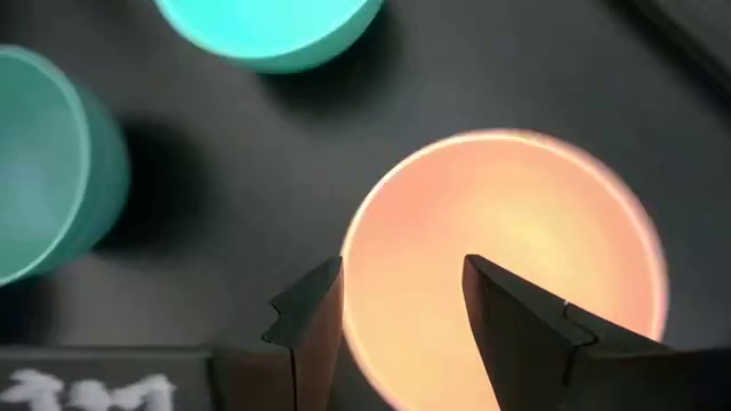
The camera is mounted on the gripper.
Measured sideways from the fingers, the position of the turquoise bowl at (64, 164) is 10 inches left.
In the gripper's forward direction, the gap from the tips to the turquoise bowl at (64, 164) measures 7 inches.
